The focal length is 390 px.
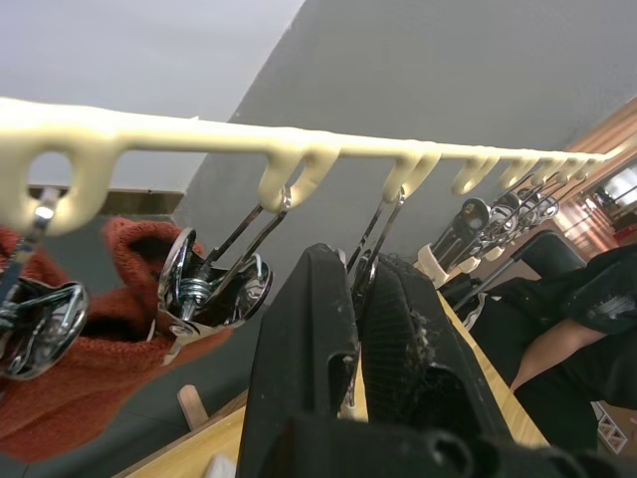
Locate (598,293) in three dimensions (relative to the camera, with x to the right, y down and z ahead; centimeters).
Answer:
(62.7, 12.3, 86.5)

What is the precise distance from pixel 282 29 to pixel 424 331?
1.058 metres

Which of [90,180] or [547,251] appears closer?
[90,180]

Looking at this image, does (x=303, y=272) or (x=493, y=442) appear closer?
(x=493, y=442)

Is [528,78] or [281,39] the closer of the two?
[528,78]

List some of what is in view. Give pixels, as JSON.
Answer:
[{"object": "red fabric", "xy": [91, 389]}]

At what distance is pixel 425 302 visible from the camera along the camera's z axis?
7.4cm

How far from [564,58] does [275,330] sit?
0.640 metres

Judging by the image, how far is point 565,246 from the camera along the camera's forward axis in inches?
35.86

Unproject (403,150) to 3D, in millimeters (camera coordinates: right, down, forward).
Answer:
(23, -23, 104)

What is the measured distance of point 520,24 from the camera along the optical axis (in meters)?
0.572

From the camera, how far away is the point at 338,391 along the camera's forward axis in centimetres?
6.4

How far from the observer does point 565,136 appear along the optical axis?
1.827 ft

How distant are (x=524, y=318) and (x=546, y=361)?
109 mm

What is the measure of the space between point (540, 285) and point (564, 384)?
0.768ft

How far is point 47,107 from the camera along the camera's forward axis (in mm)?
63

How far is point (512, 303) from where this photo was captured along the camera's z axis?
3.033 ft

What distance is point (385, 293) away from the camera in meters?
0.081
